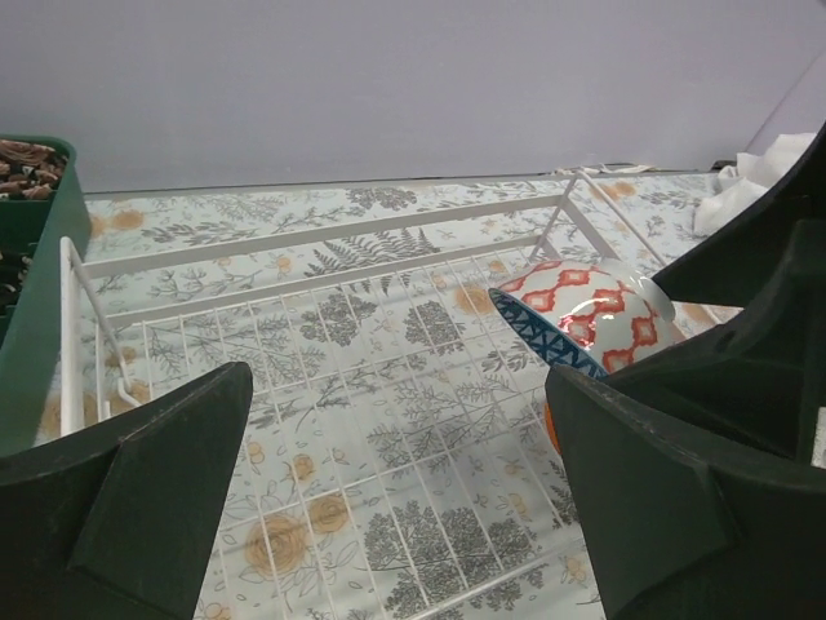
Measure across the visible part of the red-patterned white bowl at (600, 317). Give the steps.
Actual span ≈ 6.8 cm
Edges: (526, 343), (651, 280)
Span in the image = √((651 - 526)² + (343 - 280)²) = 140 px
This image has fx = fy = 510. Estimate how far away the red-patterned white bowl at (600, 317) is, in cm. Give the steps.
Distance = focal length × actual span / span in the image = 510 × 6.8 / 140 = 24.8 cm
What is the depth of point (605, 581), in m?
0.108
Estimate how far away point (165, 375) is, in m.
0.403
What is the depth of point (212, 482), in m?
0.121
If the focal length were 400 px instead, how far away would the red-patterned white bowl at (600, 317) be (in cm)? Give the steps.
Distance = focal length × actual span / span in the image = 400 × 6.8 / 140 = 19.4 cm
